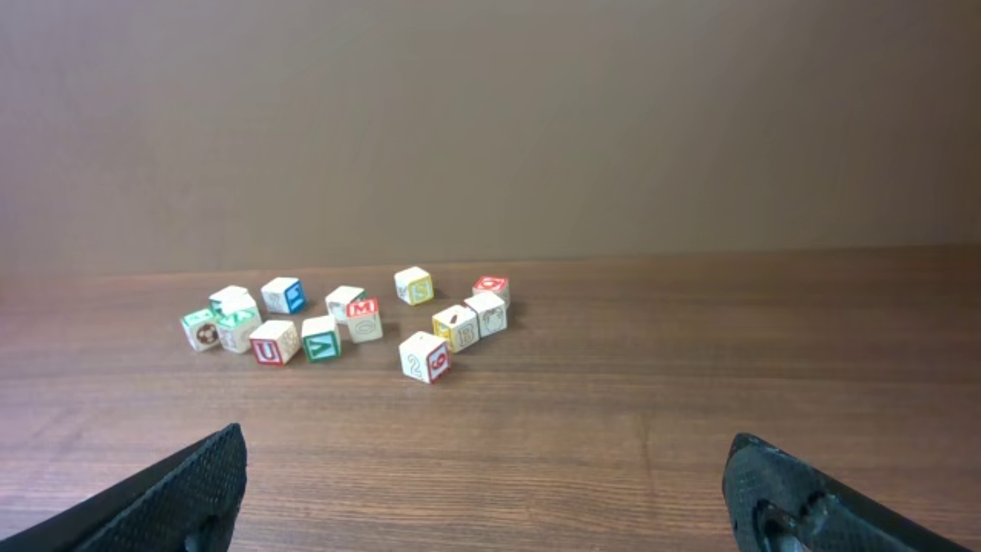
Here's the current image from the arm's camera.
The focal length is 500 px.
Should the hand be moved left or right to match up with the cream cube at (423, 350)?
Left

How far ahead along the tool axis is the cream cube at (423, 350) from the TCP?
27.9 centimeters

